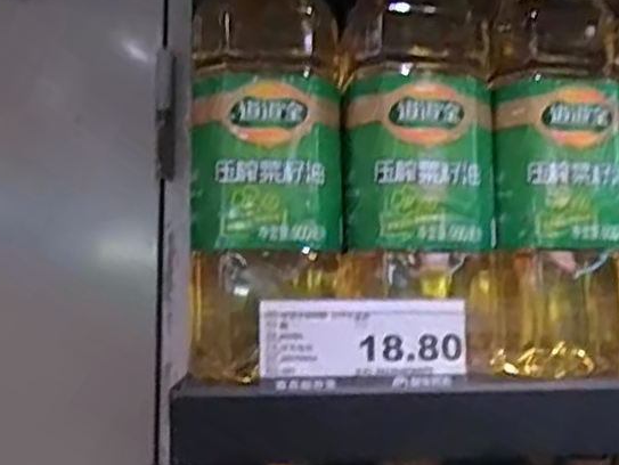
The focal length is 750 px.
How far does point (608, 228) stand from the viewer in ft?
1.18

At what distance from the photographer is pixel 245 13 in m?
0.50

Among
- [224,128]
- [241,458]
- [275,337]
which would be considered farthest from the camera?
[241,458]

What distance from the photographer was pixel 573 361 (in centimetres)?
36.2

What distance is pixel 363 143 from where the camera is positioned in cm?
36.0

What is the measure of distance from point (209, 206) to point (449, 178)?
114 millimetres

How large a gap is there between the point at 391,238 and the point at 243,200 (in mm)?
71

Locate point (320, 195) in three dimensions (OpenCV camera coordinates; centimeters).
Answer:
(0.5, -1.8, 35.7)

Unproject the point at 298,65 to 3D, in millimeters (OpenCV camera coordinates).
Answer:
(-6, -83, 371)

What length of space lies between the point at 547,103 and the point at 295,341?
0.17 m

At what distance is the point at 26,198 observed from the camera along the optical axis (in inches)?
32.43

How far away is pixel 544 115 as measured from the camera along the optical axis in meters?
0.36

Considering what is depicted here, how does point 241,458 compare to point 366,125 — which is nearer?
point 366,125

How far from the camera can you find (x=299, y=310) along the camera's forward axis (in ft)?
1.06

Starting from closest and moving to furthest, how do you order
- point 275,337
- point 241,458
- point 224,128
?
1. point 275,337
2. point 224,128
3. point 241,458

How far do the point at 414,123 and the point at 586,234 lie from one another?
10.0 cm

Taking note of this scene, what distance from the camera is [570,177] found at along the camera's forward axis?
0.36 m

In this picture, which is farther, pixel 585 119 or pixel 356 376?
pixel 585 119

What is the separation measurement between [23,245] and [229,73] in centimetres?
63.7

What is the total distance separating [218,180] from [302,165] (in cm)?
4.0

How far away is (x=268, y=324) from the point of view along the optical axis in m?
0.32

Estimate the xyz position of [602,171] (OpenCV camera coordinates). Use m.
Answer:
(0.144, -0.030, 0.363)

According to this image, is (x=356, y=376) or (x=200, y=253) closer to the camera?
(x=356, y=376)
